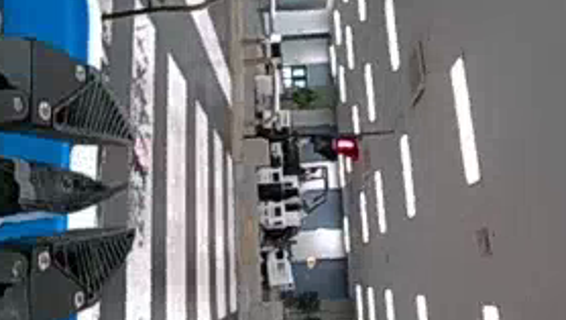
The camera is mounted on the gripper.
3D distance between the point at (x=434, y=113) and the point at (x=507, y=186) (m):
1.85
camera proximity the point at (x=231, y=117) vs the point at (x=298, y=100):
point at (x=231, y=117)
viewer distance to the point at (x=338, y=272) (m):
12.40
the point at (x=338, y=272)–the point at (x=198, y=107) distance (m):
8.97
